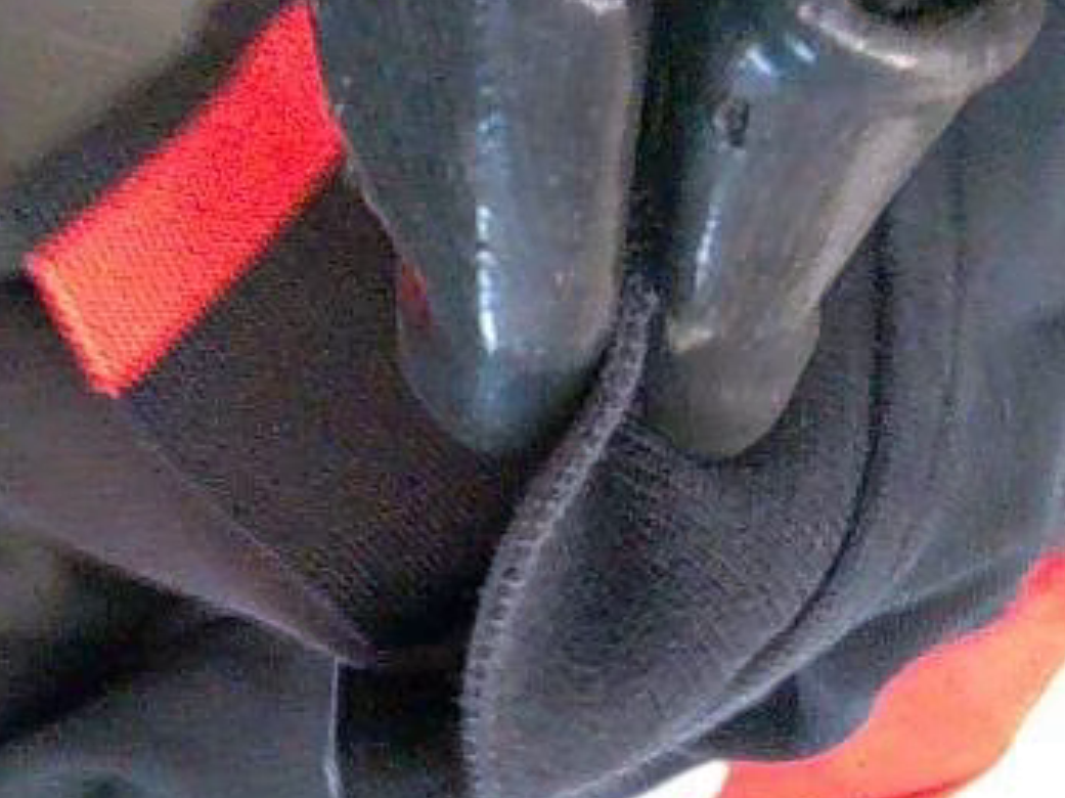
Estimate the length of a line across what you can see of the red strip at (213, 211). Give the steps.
True span ≈ 1.2 cm
Endpoints: (154, 151), (256, 256)
Span in the image = √((256 - 154)² + (256 - 151)²) = 146 px
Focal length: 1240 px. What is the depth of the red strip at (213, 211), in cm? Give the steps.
Distance = focal length × true span / span in the image = 1240 × 1.2 / 146 = 10.2 cm
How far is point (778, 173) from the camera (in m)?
0.066
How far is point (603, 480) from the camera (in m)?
0.093
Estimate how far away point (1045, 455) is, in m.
0.128
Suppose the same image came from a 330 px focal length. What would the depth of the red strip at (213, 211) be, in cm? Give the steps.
Distance = focal length × true span / span in the image = 330 × 1.2 / 146 = 2.7 cm
